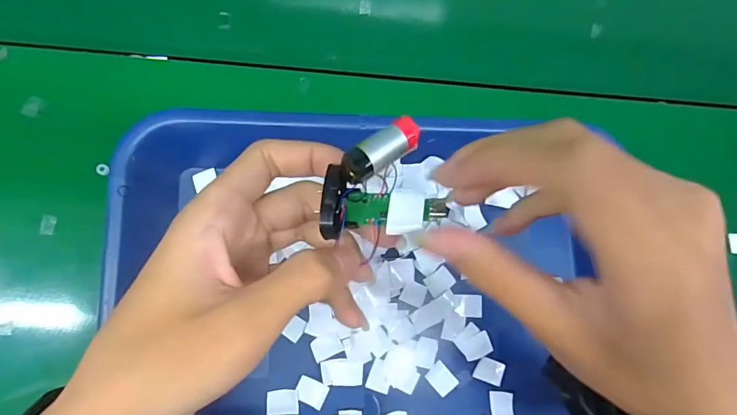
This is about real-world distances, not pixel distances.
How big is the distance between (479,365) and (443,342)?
29 millimetres

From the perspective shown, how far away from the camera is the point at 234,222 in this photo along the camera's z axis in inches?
6.63

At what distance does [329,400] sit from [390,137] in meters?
0.184

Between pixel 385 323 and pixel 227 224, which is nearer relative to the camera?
pixel 227 224

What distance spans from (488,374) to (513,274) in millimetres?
169

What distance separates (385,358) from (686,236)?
0.662ft

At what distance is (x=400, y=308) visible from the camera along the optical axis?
28.8 centimetres

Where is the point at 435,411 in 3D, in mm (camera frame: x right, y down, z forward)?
(45, 136, 284)

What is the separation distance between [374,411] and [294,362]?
60 mm

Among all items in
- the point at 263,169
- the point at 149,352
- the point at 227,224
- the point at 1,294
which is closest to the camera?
the point at 149,352

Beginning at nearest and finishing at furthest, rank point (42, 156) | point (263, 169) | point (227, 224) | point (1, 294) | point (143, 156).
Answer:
point (227, 224) → point (263, 169) → point (143, 156) → point (1, 294) → point (42, 156)

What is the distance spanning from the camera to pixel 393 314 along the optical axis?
0.941 ft

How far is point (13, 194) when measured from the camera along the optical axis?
473mm

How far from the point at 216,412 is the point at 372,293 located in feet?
0.401

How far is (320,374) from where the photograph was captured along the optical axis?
27.5 centimetres

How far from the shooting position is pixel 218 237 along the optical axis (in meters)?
0.161

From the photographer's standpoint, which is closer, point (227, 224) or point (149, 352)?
point (149, 352)

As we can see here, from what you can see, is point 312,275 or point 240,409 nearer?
point 312,275

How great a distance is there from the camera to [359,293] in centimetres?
28.5

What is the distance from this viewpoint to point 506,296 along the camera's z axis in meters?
0.153

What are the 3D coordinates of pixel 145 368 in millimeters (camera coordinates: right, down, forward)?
(-73, 52, 139)

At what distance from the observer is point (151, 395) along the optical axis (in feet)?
0.463

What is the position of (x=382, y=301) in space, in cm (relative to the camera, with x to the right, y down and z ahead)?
(1.0, 6.3, 28.7)
